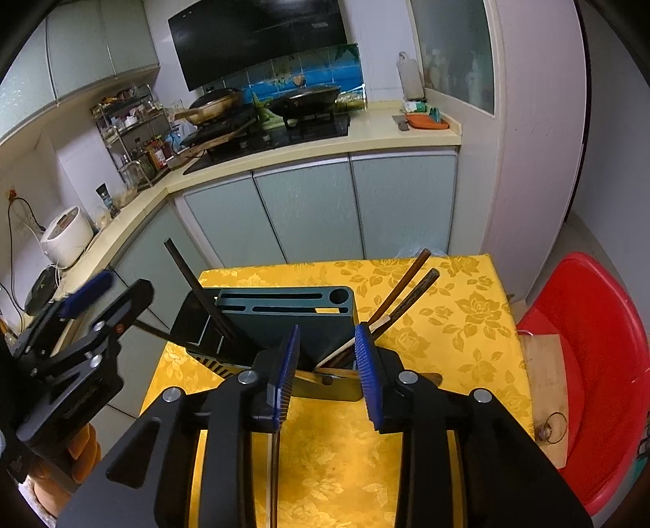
the spot at pixel (x=490, y=189) behind the spot at pixel (x=279, y=409) (depth) ... 47.3 centimetres
nearer to lens (the spot at pixel (x=358, y=297) / the spot at pixel (x=277, y=234)) ... the spot at pixel (x=358, y=297)
the spot at pixel (x=492, y=420) camera distance ... 5.4 centimetres
camera depth of the spot at pixel (x=438, y=153) ... 72.2 centimetres
the spot at pixel (x=180, y=221) observed depth ... 103.2 centimetres
